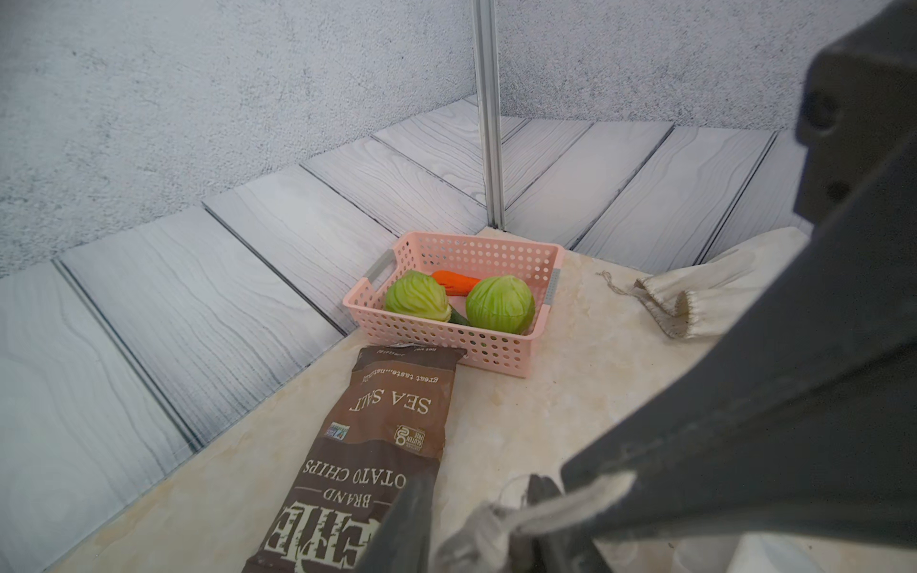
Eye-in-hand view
From the fingertips, how far forward (along the gripper axis) is the pink basket seen at (447, 342) (mm)?
Answer: 282 mm
Does the pink basket seen at (447, 342) lie on the left-hand or right-hand side of the gripper?
Answer: left
Is the chip bag seen at (392, 421) less than 100 mm from where the fingers end? Answer yes or no.
Answer: no
